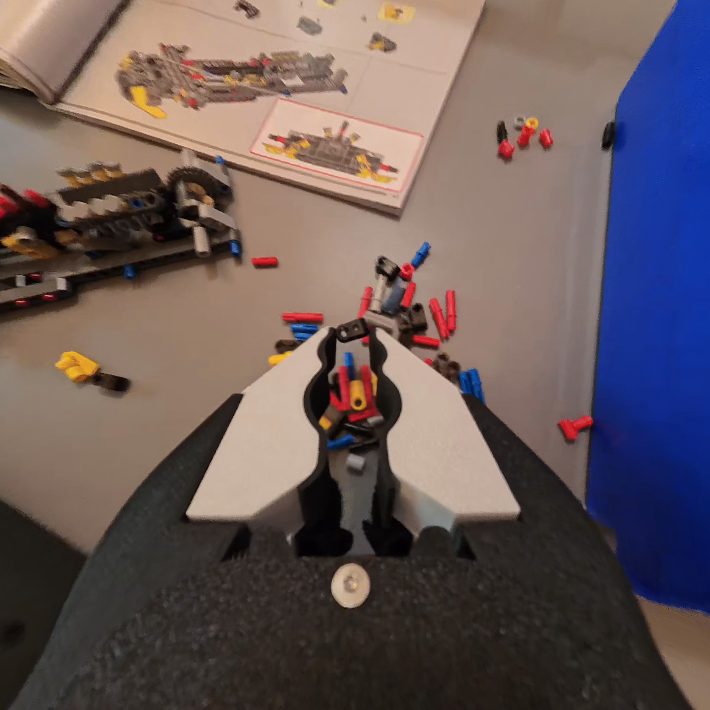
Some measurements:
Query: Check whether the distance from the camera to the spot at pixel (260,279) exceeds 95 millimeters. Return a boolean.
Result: true
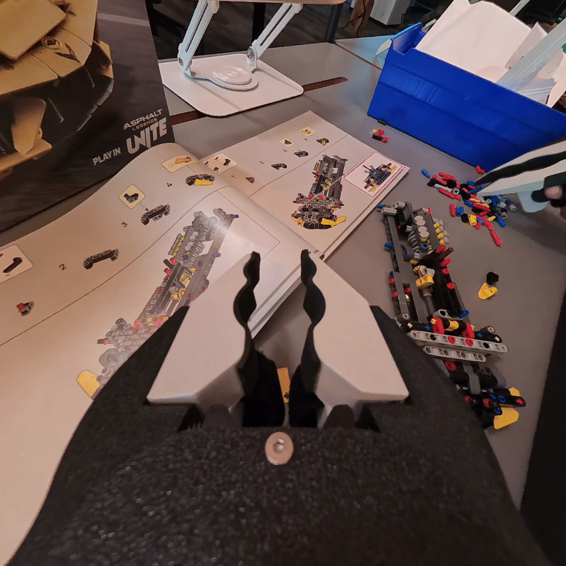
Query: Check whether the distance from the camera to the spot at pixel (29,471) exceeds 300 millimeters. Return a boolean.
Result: false
